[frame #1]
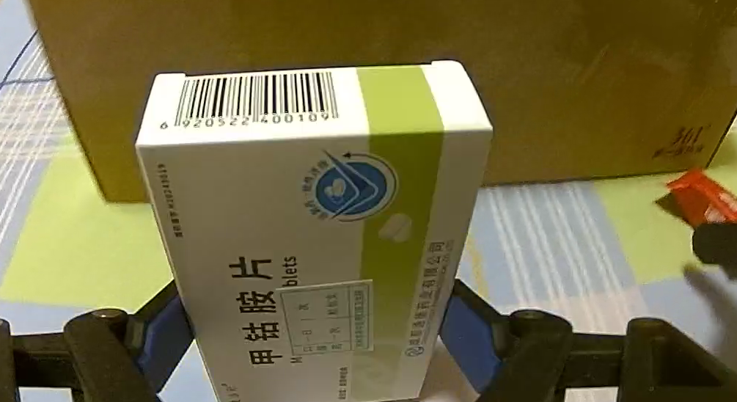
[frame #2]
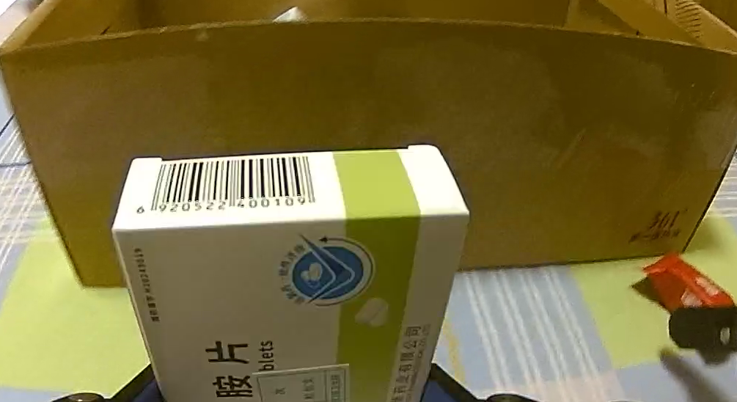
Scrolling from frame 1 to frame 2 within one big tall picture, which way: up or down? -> up
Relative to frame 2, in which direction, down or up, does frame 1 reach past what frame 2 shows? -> down
